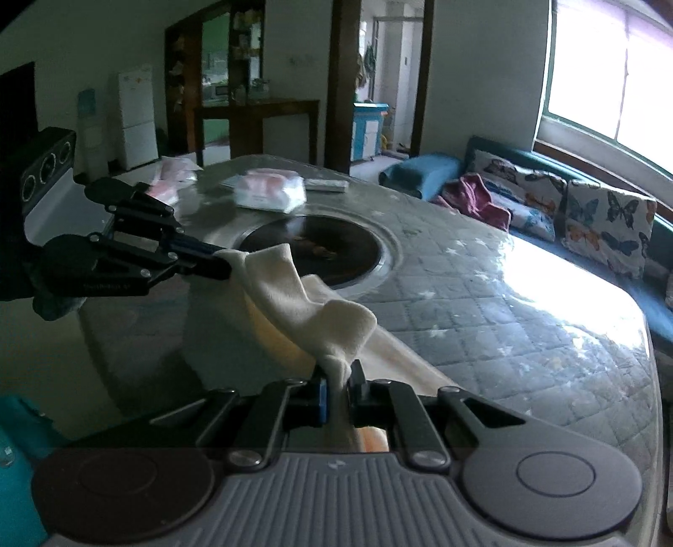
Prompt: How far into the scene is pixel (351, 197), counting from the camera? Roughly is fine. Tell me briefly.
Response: The distance between the lens and pixel (351, 197) is 2 feet.

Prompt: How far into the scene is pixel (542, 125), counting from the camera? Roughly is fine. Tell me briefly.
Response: The distance between the lens and pixel (542, 125) is 6 feet.

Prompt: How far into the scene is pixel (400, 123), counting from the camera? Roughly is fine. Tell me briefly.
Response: The distance between the lens and pixel (400, 123) is 12 feet.

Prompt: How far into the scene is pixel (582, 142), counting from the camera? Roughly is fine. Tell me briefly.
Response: The distance between the lens and pixel (582, 142) is 5 feet.

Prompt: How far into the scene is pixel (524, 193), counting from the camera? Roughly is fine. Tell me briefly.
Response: The distance between the lens and pixel (524, 193) is 5 feet.

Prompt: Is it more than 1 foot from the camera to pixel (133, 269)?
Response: no

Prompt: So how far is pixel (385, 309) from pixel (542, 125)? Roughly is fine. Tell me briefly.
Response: Between pixel (385, 309) and pixel (542, 125), the distance is 8 feet.

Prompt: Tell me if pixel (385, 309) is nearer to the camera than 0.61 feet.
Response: no

